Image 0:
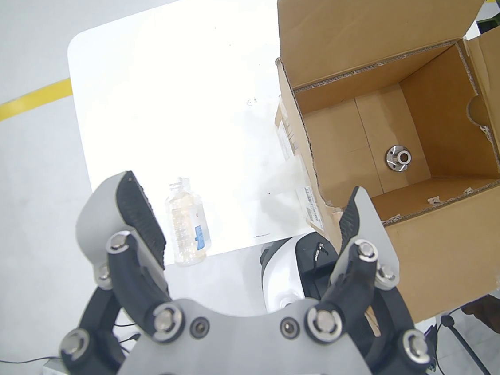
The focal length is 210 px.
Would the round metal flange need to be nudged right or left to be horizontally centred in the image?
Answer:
Left.
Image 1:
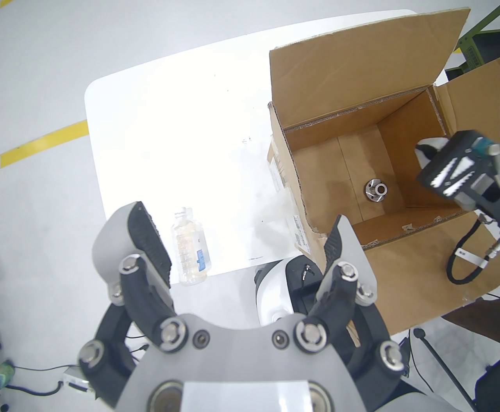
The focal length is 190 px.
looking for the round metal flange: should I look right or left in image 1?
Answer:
Right.
